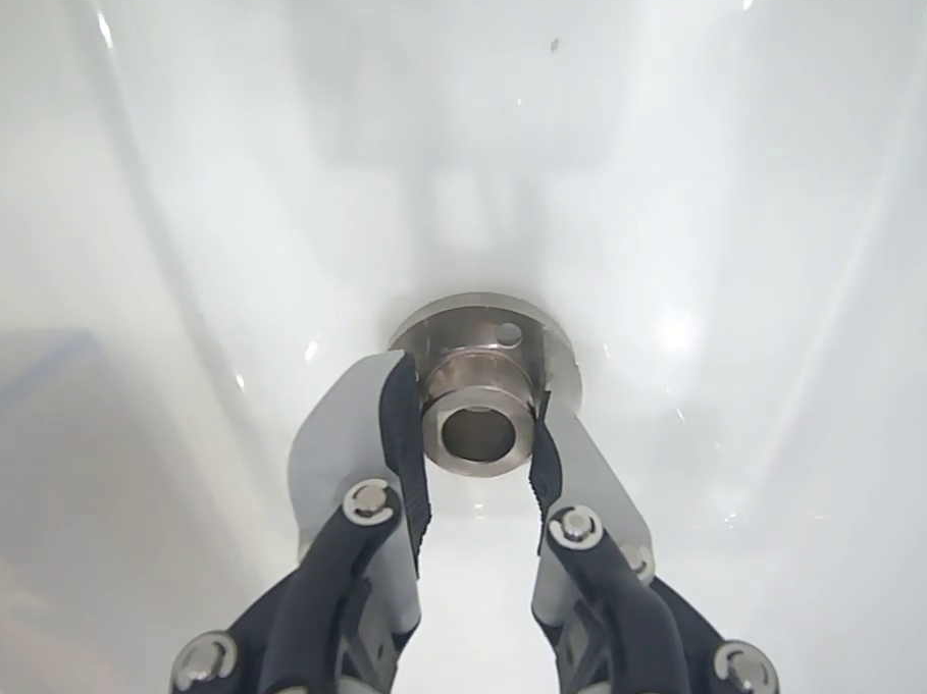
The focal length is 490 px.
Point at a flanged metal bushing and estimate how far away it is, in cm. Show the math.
Pixel: (485, 354)
Endpoints: (464, 294), (520, 464)
Size in pixels = sqrt((520 - 464)**2 + (464 - 294)**2) = 179 px
Physical size ~ 4.7 cm
Distance from the camera = focal length * physical size / size in pixels = 490 * 4.7 / 179 = 12.9 cm
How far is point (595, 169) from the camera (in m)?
0.109
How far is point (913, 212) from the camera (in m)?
0.109
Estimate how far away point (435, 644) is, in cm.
23.9
